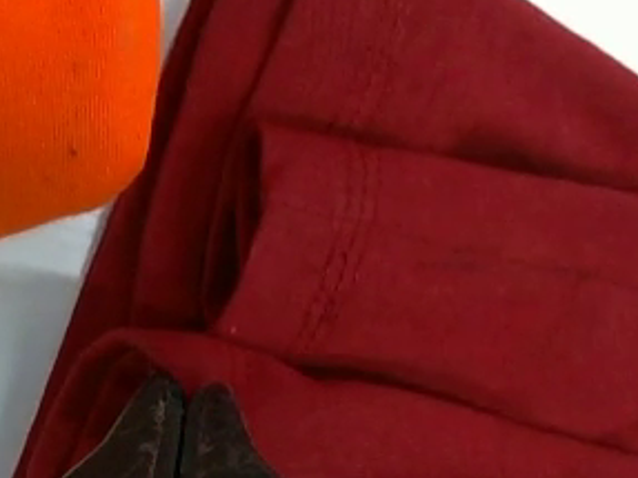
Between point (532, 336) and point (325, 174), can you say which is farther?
point (532, 336)

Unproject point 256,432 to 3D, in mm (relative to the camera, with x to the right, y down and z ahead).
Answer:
(-13, 39, 174)

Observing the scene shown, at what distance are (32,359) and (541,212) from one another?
0.11 meters

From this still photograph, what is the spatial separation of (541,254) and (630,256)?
25 millimetres

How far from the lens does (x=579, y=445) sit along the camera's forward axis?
0.695 feet

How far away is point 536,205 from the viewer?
0.19 meters

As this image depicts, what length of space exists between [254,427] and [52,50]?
0.09 m

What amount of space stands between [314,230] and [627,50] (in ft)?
0.33

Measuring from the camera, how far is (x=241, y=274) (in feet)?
0.55

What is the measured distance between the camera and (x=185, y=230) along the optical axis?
172mm

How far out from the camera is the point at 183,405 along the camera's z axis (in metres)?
0.12

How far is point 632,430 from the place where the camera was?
21.7cm

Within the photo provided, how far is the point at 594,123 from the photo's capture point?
20.3cm

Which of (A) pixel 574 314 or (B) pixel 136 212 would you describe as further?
(A) pixel 574 314

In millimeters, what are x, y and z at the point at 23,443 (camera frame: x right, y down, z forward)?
(-60, 42, 170)

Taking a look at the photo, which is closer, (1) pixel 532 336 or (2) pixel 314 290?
(2) pixel 314 290

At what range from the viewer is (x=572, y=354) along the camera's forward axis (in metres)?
0.20

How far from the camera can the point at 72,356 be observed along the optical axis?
0.556ft

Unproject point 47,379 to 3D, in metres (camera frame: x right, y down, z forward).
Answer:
(-0.055, 0.028, 0.170)

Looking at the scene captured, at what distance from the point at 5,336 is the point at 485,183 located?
0.337ft

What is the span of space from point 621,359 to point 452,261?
55 millimetres
